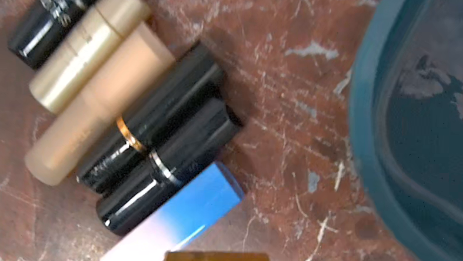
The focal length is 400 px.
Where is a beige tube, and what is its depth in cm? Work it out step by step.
Location: (142, 58)
Edges: (33, 174), (159, 39)
Size in pixels = sqrt((159 - 33)^2 + (174 - 39)^2) = 185 px
True size: about 8.4 cm
Distance from the camera = focal length * true size / size in pixels = 400 * 8.4 / 185 = 18.2 cm
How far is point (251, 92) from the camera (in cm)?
18.0
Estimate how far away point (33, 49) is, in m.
0.18
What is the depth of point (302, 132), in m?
0.18
